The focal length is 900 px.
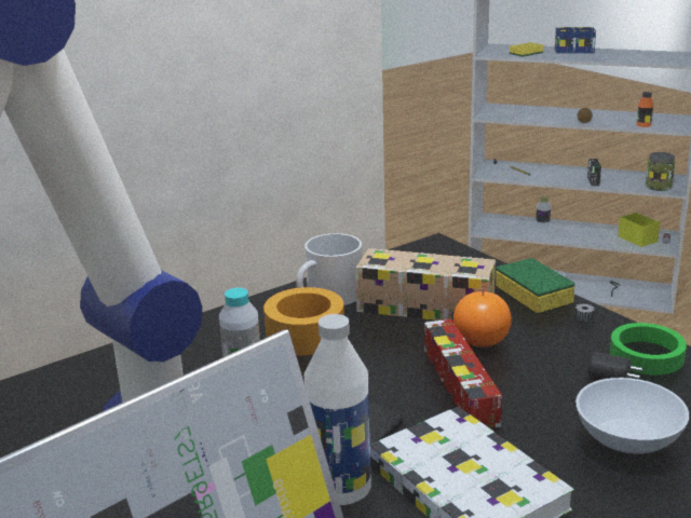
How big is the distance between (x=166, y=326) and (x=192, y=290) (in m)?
0.048

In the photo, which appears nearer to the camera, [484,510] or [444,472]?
[484,510]

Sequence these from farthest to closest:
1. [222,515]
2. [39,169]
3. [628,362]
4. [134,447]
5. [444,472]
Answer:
[628,362], [444,472], [39,169], [222,515], [134,447]

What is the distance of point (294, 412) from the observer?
0.844 m

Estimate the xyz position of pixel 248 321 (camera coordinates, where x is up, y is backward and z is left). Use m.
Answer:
(-0.080, -1.166, 0.125)

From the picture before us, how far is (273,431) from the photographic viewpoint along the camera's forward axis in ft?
2.718

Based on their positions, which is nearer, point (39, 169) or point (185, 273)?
point (39, 169)

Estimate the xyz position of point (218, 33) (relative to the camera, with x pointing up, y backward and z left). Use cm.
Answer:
(34.9, -140.5, 19.7)

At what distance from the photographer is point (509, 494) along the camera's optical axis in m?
0.905

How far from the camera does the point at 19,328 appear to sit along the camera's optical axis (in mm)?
1370

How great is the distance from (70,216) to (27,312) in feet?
1.719

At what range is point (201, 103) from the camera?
1426mm

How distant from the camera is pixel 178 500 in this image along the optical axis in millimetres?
766

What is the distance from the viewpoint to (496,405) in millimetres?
1041

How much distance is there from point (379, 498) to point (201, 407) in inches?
10.32

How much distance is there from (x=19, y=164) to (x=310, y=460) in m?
0.692

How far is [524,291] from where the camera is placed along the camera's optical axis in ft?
4.335
